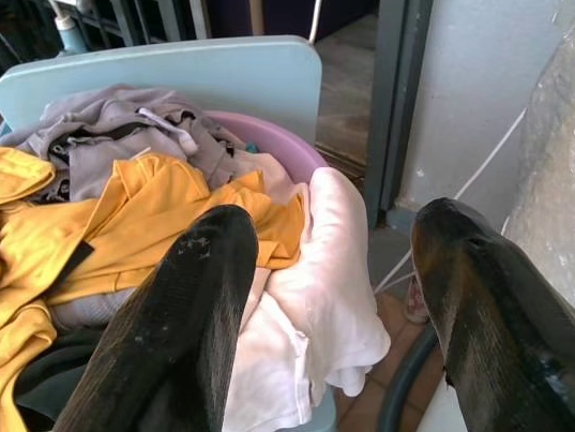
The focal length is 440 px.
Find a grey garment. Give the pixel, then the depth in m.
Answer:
(101, 133), 0.365 m

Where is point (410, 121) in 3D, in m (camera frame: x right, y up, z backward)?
(0.260, 0.199, -0.899)

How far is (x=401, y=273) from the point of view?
3.292 ft

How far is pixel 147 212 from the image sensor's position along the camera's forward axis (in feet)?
1.04

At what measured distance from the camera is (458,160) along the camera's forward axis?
35.44 inches

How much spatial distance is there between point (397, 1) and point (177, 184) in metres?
0.60

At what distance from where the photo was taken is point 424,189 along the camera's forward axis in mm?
988

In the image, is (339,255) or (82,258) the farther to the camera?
(339,255)

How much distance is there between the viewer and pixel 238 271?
0.09 m

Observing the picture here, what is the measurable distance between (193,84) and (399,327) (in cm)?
67.9

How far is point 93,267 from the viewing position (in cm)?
28.2

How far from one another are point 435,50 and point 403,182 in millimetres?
309

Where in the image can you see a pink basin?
[284,142]

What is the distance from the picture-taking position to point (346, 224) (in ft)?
1.18

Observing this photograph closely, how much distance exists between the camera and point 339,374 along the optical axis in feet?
1.20

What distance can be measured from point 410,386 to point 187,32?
113.7 cm

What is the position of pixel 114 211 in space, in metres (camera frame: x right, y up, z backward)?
(-0.122, 0.003, -0.313)

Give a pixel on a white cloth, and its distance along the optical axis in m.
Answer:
(321, 286), 0.319 m

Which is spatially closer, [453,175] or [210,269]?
[210,269]
